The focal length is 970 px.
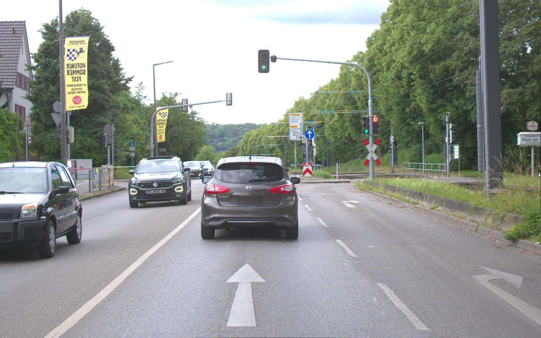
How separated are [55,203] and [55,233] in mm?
508

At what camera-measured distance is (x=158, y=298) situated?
1039cm

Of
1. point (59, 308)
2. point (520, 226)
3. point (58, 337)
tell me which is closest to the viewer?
point (58, 337)

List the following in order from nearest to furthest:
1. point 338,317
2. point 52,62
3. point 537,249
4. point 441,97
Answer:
point 338,317 → point 537,249 → point 52,62 → point 441,97

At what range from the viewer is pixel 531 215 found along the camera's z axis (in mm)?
17807

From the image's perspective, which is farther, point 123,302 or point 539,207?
point 539,207

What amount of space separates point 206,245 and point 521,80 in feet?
179

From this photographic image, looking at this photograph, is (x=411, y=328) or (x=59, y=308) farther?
(x=59, y=308)

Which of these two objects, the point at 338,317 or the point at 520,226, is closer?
the point at 338,317

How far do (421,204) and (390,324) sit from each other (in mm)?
19273

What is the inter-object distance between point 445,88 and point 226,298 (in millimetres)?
63315

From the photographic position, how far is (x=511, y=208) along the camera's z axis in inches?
793

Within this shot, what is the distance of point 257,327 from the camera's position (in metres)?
8.49

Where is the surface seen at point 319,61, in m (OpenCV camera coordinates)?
(2.30, -4.67, 43.78)

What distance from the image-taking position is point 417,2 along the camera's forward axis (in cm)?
7330

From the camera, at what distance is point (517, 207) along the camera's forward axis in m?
19.2

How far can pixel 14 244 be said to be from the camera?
587 inches

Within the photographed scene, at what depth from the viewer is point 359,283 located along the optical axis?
11.6 meters

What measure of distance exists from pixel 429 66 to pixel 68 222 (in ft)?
187

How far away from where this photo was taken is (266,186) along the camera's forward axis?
655 inches

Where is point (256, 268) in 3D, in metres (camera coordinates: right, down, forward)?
(-0.16, 1.37, 12.99)

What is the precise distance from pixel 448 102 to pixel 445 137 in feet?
9.27

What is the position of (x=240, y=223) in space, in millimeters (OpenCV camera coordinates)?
(-493, 984, 16620)
